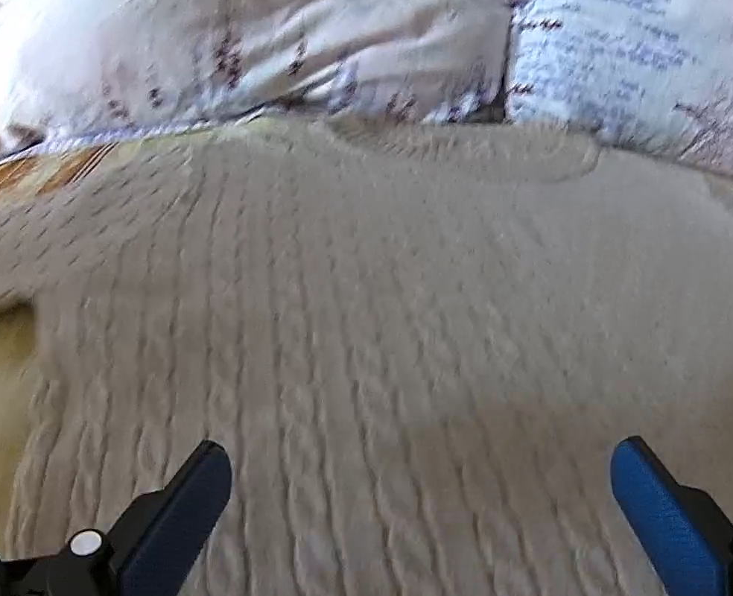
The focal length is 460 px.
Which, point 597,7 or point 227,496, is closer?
point 227,496

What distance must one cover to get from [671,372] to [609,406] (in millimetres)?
44

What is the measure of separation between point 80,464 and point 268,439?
0.226 ft

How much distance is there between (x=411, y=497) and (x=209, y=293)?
0.395ft

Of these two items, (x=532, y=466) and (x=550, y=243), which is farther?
(x=550, y=243)

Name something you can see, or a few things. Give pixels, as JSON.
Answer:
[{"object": "beige cable-knit sweater", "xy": [410, 353]}]

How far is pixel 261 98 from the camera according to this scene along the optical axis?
1.108ft

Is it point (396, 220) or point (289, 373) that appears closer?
point (289, 373)

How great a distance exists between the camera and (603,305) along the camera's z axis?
20.2 centimetres

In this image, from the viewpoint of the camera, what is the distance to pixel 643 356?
0.176 metres

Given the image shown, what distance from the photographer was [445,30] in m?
0.321

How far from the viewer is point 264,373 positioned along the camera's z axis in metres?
0.163

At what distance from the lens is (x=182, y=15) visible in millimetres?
276

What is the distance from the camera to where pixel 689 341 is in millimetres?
183

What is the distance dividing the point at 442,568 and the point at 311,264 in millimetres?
142

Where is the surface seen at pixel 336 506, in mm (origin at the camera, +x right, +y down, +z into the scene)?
(-10, 62, 126)

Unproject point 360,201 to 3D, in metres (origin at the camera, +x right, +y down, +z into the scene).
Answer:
(-0.004, -0.055, 0.257)

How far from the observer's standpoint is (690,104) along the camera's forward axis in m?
0.320
